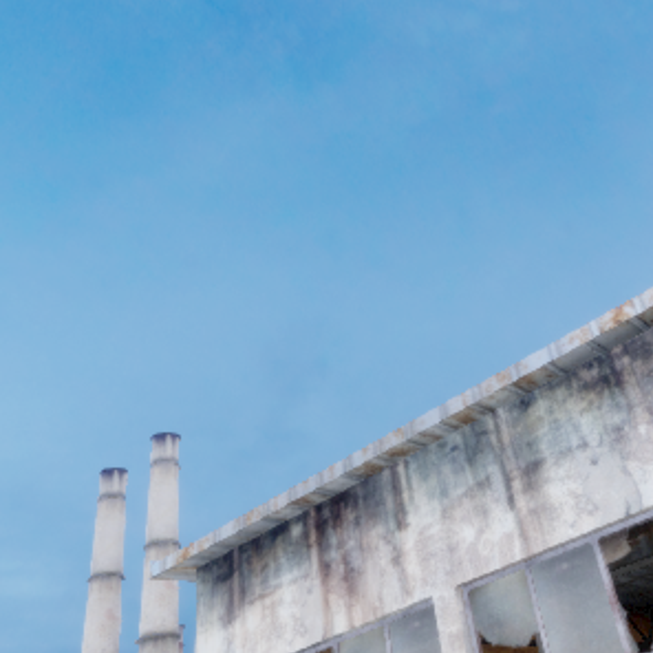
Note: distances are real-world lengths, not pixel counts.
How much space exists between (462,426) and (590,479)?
2.01m

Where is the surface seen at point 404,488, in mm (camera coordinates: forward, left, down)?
(9438, -1114, 2212)

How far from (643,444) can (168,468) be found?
168 feet

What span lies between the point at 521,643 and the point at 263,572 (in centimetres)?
892

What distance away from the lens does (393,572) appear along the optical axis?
9.08 m

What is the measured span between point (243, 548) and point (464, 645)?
15.0ft

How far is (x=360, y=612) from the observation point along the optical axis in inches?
365

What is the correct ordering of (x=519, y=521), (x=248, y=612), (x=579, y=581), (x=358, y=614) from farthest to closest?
1. (x=248, y=612)
2. (x=579, y=581)
3. (x=358, y=614)
4. (x=519, y=521)

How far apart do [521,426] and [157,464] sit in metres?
50.2

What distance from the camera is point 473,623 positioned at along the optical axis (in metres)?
8.11

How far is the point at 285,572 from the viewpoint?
10630 mm

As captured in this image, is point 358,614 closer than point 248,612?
Yes

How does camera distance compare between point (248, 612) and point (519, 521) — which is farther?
point (248, 612)

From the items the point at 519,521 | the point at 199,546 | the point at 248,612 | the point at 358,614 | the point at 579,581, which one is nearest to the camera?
the point at 519,521

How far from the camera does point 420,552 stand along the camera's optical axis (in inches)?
349

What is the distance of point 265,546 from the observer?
11.2 meters

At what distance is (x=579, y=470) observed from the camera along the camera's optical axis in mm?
7539

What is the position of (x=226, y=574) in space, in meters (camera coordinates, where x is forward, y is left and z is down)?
(11.64, 1.44, 3.95)

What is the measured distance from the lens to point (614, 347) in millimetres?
7725

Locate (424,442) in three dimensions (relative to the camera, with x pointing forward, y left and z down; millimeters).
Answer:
(9275, -1359, 1569)

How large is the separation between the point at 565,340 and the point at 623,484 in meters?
1.74

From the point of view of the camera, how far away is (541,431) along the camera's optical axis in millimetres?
8103

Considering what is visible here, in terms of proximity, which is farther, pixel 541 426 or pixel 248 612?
pixel 248 612
